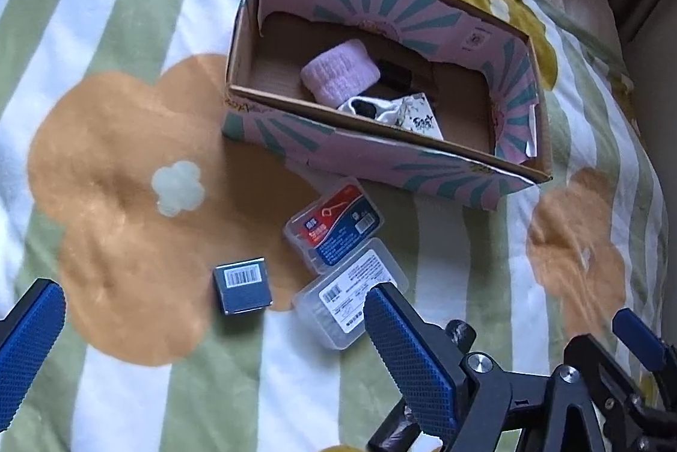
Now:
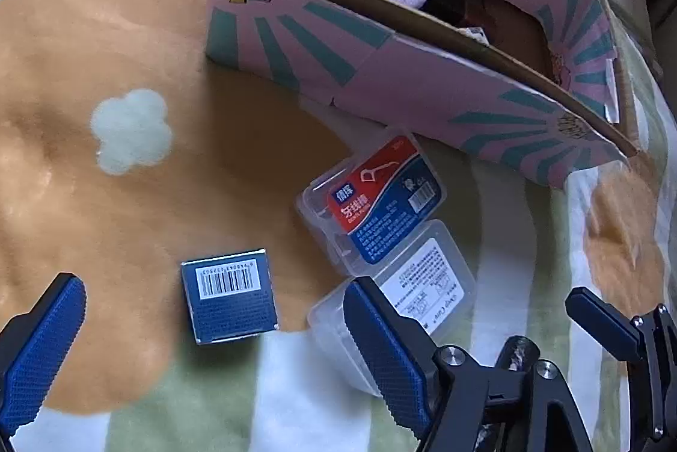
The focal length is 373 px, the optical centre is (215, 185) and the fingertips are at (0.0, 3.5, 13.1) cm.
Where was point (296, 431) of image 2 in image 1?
[289, 376]
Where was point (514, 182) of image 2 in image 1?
[452, 207]
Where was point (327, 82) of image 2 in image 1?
[303, 150]
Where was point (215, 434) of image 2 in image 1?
[237, 376]
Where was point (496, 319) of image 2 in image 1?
[435, 306]
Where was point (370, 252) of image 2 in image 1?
[328, 259]
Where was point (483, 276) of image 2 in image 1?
[422, 276]
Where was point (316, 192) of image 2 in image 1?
[294, 223]
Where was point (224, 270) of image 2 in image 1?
[240, 270]
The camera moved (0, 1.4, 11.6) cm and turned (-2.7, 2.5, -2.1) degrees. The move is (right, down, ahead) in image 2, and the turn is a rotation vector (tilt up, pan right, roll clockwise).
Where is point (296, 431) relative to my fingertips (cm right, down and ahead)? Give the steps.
Same point in image 1: (289, 376)
Lens distortion: too large to triangulate
Estimated depth ≈ 15.7 cm
Right of the camera ≈ 4.1 cm
Down from the camera ≈ 12.6 cm
Offset = (right, down, depth) − fingertips = (4.1, 12.6, 15.7) − (0.0, 3.5, 13.1) = (4.1, 9.1, 2.6) cm
Is that point where the fingertips would close? no
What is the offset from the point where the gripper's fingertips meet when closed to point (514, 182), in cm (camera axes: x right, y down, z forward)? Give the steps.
Same point in image 1: (452, 207)
Lens distortion: too large to triangulate
Estimated depth ≈ 19.0 cm
Right of the camera ≈ 20.2 cm
Down from the camera ≈ -0.2 cm
Offset = (right, down, depth) − fingertips = (20.2, -0.2, 19.0) − (0.0, 3.5, 13.1) = (20.2, -3.7, 5.9) cm
Is that point where the fingertips would close? no
